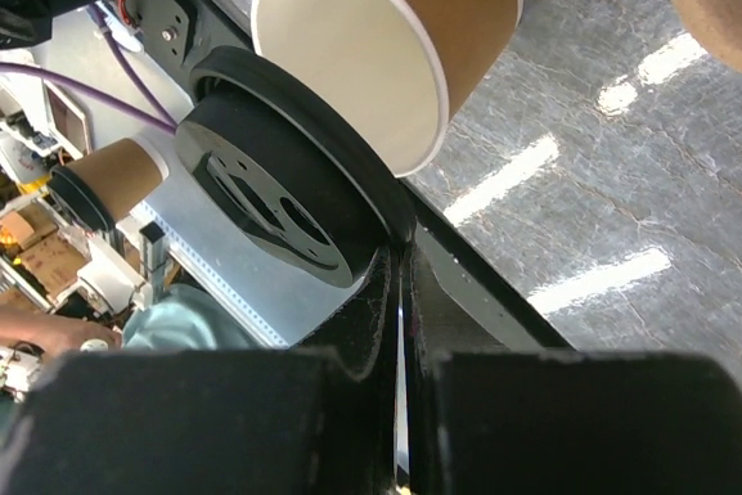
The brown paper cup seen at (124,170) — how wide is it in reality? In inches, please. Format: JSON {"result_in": 3}
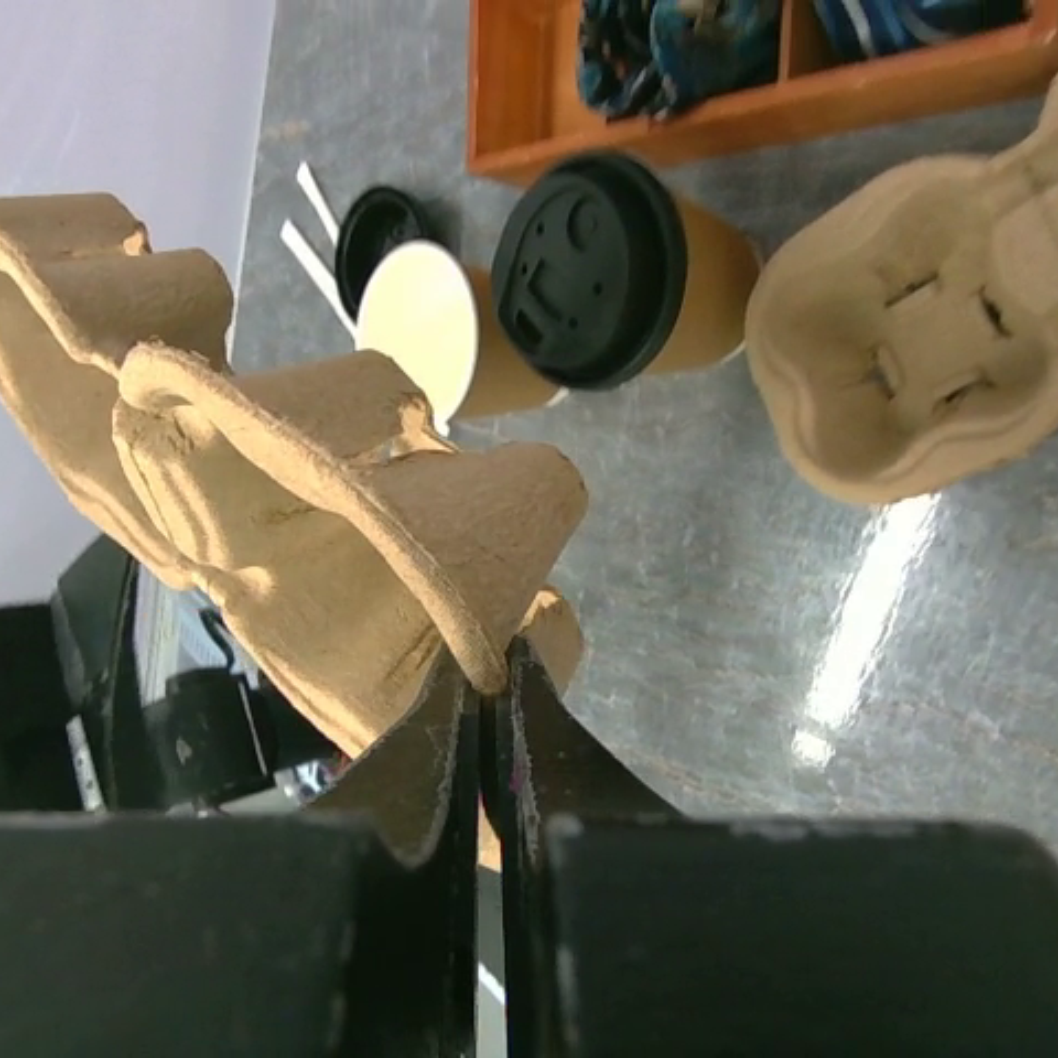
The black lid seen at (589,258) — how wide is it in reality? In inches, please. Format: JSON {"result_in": 3}
